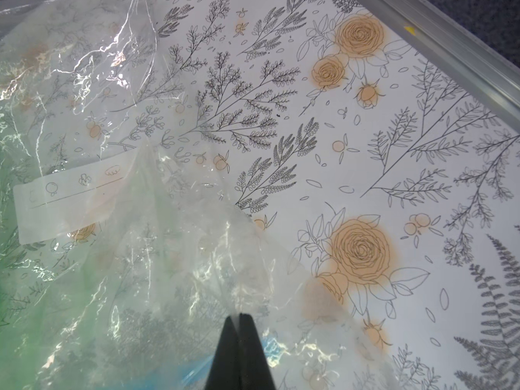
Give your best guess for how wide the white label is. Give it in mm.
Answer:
60
